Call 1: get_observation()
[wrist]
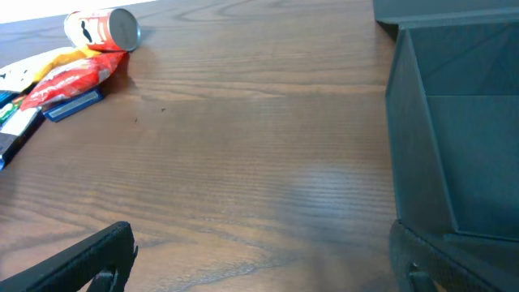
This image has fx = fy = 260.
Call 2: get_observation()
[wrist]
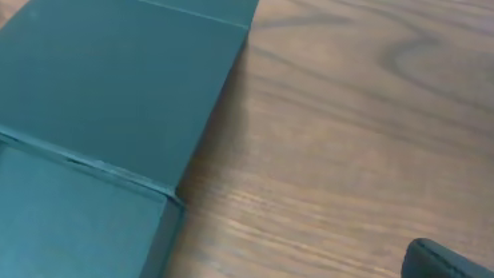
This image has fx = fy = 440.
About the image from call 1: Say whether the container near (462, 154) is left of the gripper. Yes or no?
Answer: no
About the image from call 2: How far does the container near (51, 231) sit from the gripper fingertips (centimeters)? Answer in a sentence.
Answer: The container near (51, 231) sits 29.4 centimeters from the gripper's fingertips.
